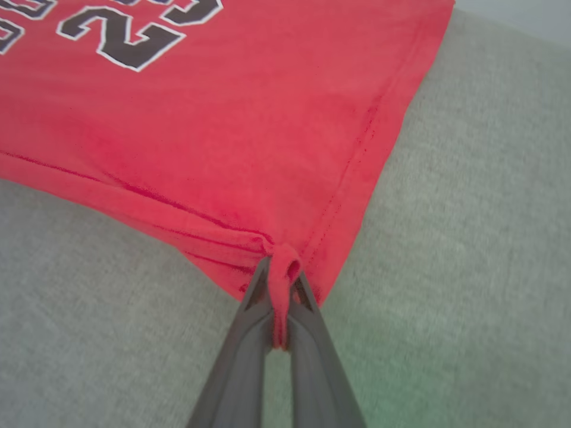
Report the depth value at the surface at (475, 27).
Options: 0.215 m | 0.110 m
0.215 m
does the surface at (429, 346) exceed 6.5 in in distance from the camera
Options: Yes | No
No
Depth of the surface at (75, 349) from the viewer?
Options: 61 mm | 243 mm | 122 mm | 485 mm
122 mm
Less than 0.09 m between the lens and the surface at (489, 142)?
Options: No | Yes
No
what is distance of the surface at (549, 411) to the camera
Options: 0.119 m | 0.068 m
0.119 m
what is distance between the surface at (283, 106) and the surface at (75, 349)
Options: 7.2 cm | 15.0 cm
15.0 cm
